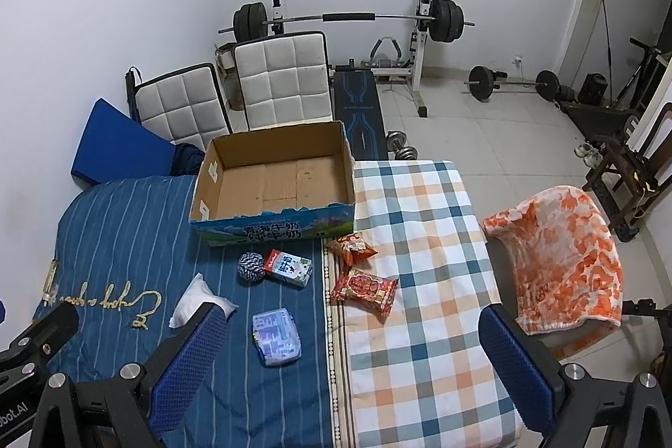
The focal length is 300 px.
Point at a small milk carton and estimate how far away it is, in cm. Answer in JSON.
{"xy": [289, 267], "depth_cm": 65.6}
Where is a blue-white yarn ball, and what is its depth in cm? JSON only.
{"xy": [251, 266], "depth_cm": 63.5}
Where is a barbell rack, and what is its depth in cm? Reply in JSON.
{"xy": [353, 17], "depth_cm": 180.8}
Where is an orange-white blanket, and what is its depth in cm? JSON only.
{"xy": [566, 259], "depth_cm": 65.5}
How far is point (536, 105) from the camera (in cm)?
249.7
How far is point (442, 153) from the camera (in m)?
1.990
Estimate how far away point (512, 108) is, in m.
2.417
